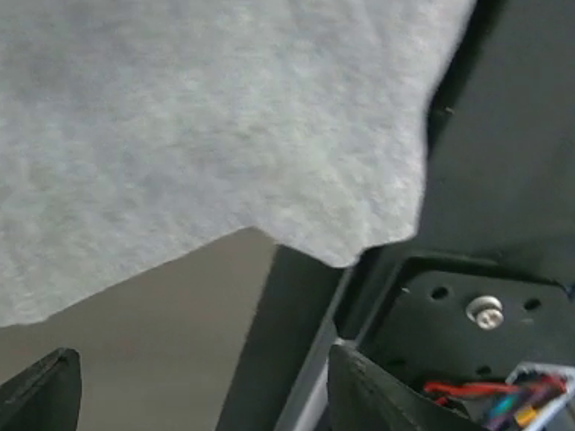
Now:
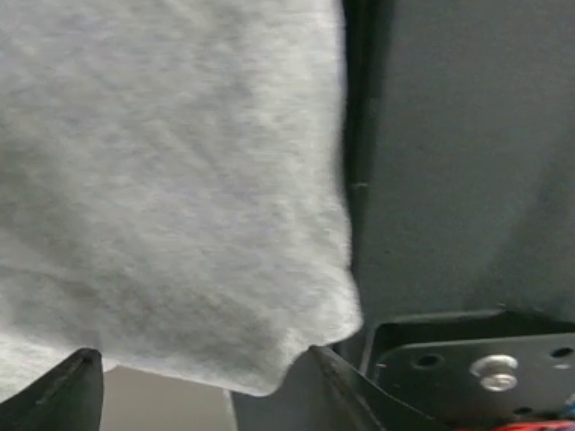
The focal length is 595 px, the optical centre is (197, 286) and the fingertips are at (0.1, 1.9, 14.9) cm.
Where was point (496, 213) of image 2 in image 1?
[526, 158]
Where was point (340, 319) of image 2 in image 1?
[407, 218]
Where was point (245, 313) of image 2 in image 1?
[338, 198]
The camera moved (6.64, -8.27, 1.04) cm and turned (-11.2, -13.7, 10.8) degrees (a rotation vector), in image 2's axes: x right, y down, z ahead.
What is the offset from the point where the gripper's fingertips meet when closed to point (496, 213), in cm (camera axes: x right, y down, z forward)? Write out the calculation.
Same point in image 1: (526, 158)
Lens distortion: small
With the camera's turn undone = (526, 158) rotated by (11.2, 13.7, -10.8) degrees = (732, -105)
Disparity in y = -105 - 213 = -318 px
Pixels from centre = -105 - 286 = -391 px
Depth = (focal length * move down - pixels from centre * move ahead) / disparity = (595 * (-8.27) - (-391) * 1.04) / (-318) = (-4920.65 - (-406.64)) / (-318) = -4514.01 / (-318) = 14.2 cm
Right of the camera = (x - centre x) * depth / focal length = (496 - 197) * 14.2 / 595 = 7.1 cm
Down from the camera = (y - centre y) * depth / focal length = (213 - 286) * 14.2 / 595 = -1.7 cm
Offset = (right, down, depth) - fingertips = (7.1, -1.7, 14.2) - (0.1, 1.9, 14.9) = (7.0, -3.6, -0.7) cm
If I closed now, would that point be between the fingertips? no
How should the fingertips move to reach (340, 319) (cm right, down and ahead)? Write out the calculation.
Same point in image 1: (407, 218)
Lens distortion: small
With the camera's turn undone = (407, 218) rotated by (11.2, 13.7, -10.8) degrees = (570, 18)
Disparity in y = 18 - 319 = -301 px
Pixels from centre = 18 - 286 = -268 px
Depth = (focal length * move down - pixels from centre * move ahead) / disparity = (595 * (-8.27) - (-268) * 1.04) / (-301) = (-4920.65 - (-278.72)) / (-301) = -4641.93 / (-301) = 15.4 cm
Right of the camera = (x - centre x) * depth / focal length = (340 - 197) * 15.4 / 595 = 3.7 cm
Down from the camera = (y - centre y) * depth / focal length = (319 - 286) * 15.4 / 595 = 0.9 cm
Offset = (right, down, depth) - fingertips = (3.7, 0.9, 15.4) - (0.1, 1.9, 14.9) = (3.6, -1.0, 0.5) cm
If I closed now, would that point be between the fingertips? maybe
